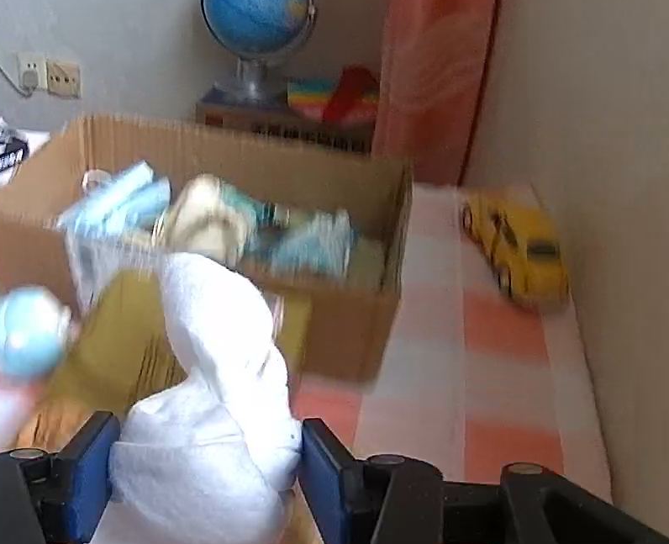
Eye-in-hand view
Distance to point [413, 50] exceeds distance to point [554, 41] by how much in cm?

27.7 cm

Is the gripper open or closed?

It is partly open, with its jaws closed around a white cloth item.

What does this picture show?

A gripper holds a bunched white cloth in front of an open cardboard box of assorted items, on a checkered surface with a yellow toy car to the right and a globe in the background.

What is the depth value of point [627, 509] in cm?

27.2 cm

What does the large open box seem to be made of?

Brown cardboard

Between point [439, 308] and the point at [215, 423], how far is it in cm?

28.5 cm

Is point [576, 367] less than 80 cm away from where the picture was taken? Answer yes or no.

yes

